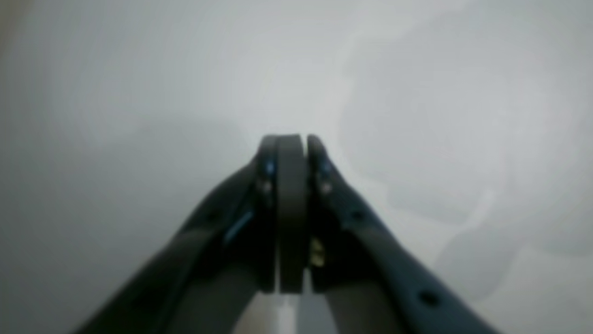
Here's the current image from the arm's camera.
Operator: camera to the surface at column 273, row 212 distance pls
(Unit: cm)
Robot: 9.6 cm from the camera.
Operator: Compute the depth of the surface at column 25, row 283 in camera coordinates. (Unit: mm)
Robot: I'd say 164 mm.
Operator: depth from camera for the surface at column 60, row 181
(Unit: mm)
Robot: Close to 167 mm.
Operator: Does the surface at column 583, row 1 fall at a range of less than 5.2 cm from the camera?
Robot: no
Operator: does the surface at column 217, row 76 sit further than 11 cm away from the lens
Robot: yes
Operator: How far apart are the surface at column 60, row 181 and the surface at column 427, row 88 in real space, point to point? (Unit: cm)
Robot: About 16.1 cm, straight-line.
